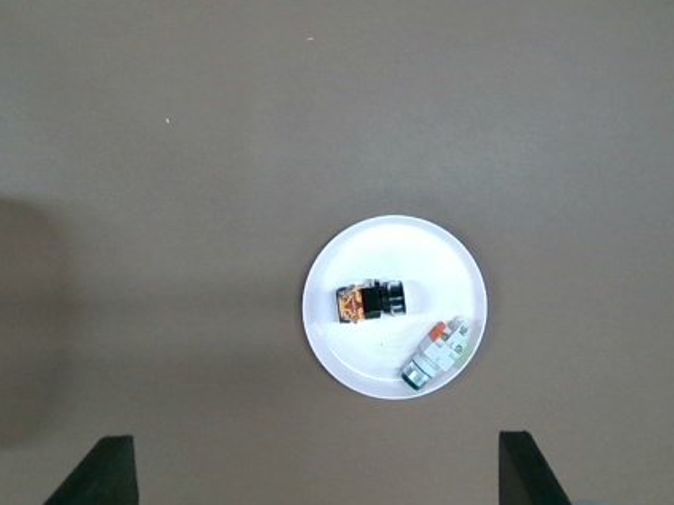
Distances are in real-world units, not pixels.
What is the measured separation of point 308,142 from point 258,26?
12.8cm

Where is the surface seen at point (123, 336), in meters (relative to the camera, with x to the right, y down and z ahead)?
(-0.217, 0.086, 0.640)

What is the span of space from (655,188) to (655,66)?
0.127 m

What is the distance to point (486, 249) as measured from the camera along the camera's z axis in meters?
0.628

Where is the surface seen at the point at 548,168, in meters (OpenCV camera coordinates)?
(0.217, -0.087, 0.621)

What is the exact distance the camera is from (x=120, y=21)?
24.39 inches

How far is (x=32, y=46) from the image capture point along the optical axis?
0.623 metres

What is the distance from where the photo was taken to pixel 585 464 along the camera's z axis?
0.640 m

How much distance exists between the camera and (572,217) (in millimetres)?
624

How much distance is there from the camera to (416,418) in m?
0.640

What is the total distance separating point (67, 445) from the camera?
2.126 feet

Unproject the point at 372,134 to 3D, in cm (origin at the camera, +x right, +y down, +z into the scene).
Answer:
(3.6, -12.0, 62.3)

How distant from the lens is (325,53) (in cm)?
61.8

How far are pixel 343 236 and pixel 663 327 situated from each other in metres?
0.345

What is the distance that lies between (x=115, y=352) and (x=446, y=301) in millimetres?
342

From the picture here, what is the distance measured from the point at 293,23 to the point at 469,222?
27.0 centimetres

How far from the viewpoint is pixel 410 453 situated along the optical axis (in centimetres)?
64.3

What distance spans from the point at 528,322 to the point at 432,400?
127 mm
